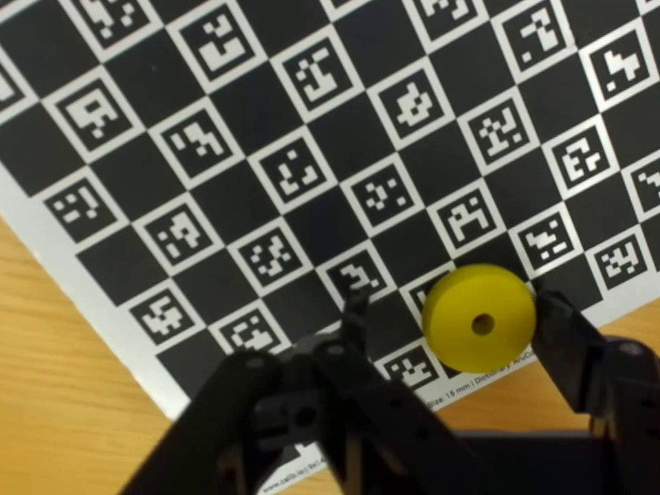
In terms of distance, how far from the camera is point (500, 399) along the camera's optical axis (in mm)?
186

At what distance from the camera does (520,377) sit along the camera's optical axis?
0.184 meters

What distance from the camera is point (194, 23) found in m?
0.139

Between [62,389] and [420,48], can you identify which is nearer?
[420,48]

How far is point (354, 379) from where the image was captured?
4.31 inches

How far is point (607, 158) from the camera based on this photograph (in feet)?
0.503

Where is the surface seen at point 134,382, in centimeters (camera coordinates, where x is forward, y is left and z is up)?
(18.4, 6.9, -4.8)

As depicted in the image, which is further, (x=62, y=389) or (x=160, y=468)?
(x=62, y=389)

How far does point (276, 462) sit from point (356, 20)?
0.117 meters

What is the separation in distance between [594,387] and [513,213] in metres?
0.057

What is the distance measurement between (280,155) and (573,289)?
0.351ft

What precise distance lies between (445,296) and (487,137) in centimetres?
5.1

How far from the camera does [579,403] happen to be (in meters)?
0.133

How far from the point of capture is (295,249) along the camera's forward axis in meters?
0.160

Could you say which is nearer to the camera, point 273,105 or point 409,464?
point 409,464

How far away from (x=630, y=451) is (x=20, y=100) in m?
0.166

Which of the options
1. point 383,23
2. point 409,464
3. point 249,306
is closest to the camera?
point 409,464

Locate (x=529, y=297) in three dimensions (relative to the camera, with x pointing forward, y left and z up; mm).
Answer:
(158, -64, -16)

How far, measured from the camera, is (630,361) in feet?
0.374

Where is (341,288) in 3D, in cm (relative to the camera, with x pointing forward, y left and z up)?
(16.4, -0.4, -1.3)

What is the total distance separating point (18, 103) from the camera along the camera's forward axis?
0.474 feet

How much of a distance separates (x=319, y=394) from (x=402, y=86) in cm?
8.9

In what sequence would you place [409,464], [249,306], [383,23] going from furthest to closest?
[249,306]
[383,23]
[409,464]
